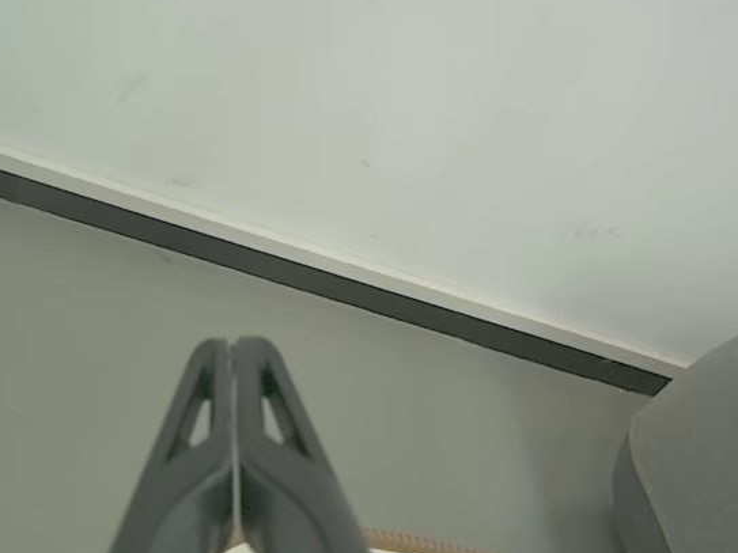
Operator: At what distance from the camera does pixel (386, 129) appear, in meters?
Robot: 0.766 metres
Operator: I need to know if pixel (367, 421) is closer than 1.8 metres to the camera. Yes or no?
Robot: yes
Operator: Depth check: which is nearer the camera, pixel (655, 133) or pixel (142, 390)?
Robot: pixel (142, 390)
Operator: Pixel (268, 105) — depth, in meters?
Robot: 0.733 metres
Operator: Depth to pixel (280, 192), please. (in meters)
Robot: 0.802 metres
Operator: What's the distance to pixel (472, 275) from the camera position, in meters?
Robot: 0.902 metres
